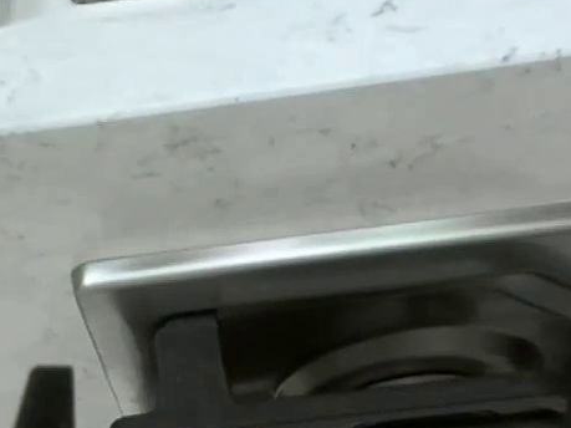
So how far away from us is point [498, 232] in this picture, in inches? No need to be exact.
12 in.

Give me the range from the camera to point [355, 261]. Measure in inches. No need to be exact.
12 in.

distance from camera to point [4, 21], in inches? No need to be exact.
12 in.

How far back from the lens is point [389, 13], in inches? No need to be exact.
10 in.

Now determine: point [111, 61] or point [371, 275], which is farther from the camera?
Point [371, 275].

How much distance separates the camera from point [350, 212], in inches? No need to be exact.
12 in.

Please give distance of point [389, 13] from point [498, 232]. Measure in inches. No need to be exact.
3 in.

